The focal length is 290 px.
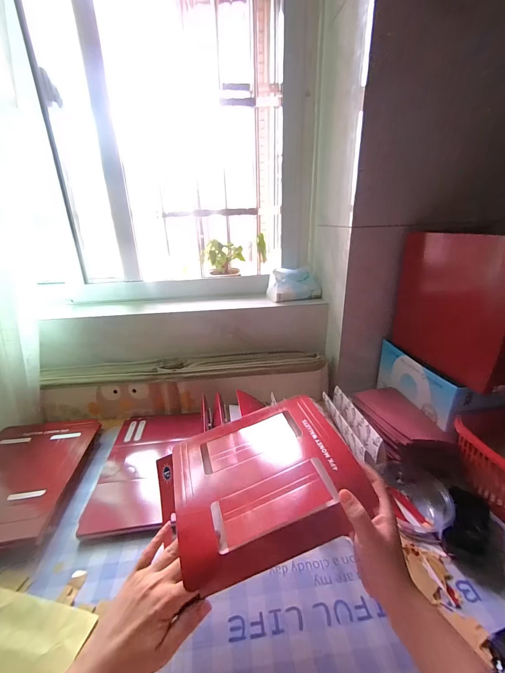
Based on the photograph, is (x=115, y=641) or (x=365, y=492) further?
(x=365, y=492)

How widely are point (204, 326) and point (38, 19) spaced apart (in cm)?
81.7

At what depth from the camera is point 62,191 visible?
0.719 metres

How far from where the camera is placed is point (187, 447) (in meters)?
0.433

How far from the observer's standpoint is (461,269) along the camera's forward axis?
0.611 meters

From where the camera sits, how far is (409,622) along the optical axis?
274mm

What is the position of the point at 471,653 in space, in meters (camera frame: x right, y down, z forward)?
(0.189, 0.273, 0.250)

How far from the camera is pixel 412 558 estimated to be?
15.36 inches

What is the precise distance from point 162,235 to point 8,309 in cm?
60.4

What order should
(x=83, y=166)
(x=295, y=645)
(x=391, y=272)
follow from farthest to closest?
(x=83, y=166), (x=391, y=272), (x=295, y=645)

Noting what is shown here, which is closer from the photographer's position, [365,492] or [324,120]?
[365,492]

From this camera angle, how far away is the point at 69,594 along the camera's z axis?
365mm

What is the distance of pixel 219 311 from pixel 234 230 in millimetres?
335

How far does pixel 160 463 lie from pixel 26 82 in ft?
2.638

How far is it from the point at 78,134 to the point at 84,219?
201mm

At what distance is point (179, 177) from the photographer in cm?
101.3

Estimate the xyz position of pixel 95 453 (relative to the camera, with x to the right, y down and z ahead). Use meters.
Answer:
(-0.321, 0.239, 0.591)

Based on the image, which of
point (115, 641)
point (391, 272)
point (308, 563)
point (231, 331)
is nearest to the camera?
point (115, 641)

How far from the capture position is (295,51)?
650 millimetres

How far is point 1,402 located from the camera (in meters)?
0.613

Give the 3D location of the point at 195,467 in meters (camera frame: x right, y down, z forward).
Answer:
(-0.080, 0.183, 0.405)

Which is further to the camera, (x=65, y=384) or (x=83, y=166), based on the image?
(x=83, y=166)

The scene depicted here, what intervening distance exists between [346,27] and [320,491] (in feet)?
2.609
